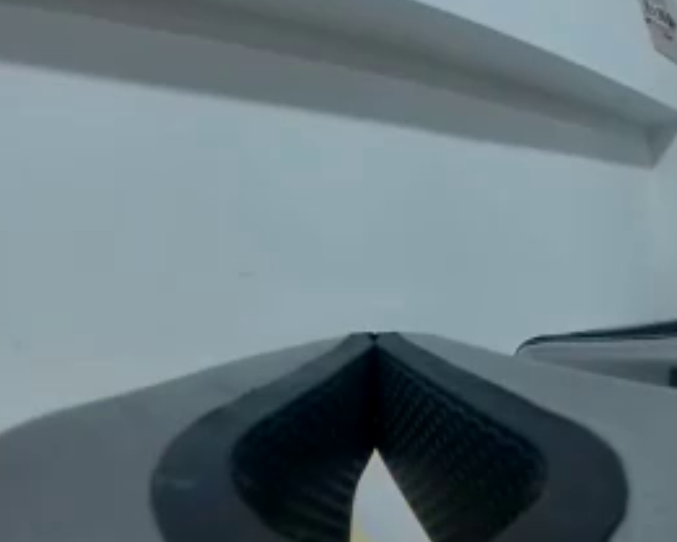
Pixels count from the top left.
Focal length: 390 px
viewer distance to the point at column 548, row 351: 5.1 inches
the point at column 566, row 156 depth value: 35.8 inches
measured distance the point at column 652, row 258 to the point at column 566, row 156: 21.8 inches
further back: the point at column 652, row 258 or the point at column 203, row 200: the point at column 652, row 258
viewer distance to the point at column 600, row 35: 29.4 inches
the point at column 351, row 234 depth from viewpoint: 26.0 inches
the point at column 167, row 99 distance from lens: 20.7 inches
